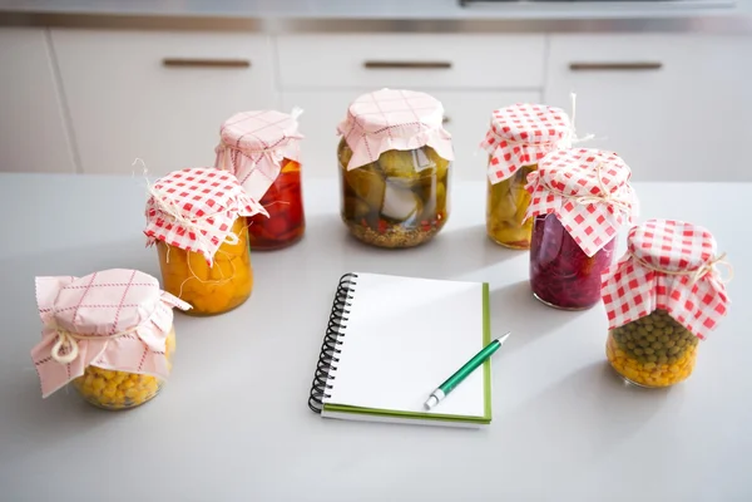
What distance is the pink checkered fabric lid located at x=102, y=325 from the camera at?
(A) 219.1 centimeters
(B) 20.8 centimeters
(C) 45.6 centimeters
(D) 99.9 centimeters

D

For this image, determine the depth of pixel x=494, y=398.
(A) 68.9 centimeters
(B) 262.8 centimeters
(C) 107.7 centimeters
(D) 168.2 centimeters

C

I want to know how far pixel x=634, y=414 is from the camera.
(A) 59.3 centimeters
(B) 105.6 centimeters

B

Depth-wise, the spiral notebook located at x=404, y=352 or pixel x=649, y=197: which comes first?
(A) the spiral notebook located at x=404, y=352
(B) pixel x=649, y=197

A

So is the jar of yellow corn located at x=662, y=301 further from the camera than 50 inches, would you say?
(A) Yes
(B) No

B

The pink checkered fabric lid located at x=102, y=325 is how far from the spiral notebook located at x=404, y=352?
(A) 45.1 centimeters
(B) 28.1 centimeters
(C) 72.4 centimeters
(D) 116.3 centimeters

B

